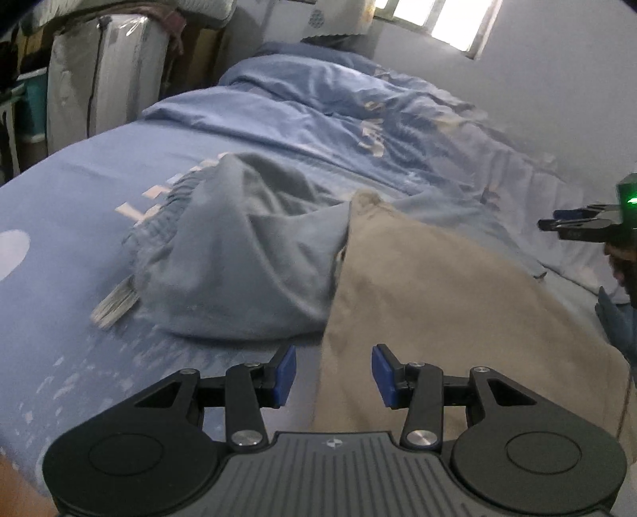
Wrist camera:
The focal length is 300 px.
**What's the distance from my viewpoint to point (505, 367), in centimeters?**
26.9 cm

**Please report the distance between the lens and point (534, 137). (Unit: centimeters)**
105.6 cm

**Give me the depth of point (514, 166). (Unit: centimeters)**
78.8 cm

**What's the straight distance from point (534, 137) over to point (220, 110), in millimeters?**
1339 mm

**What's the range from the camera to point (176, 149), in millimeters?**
430 mm

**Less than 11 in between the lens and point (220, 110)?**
Nope

